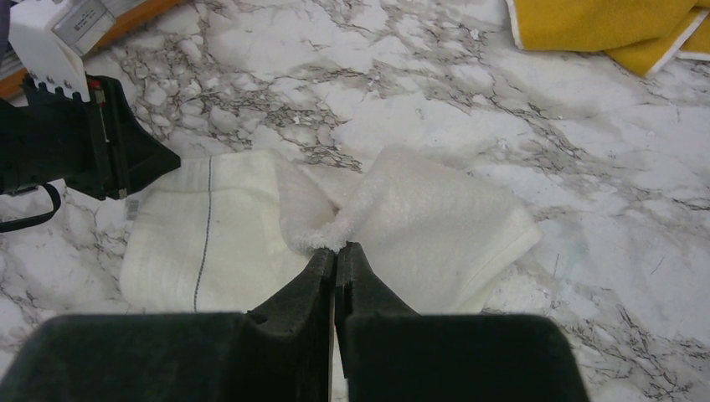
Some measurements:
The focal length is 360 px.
camera to pixel x=285, y=136 distance pls
0.380 m
From the camera's point of view, which is nearer: pixel x=76, y=128 or pixel x=205, y=304?
Pixel x=76, y=128
what depth is pixel x=168, y=245 at
0.368 m
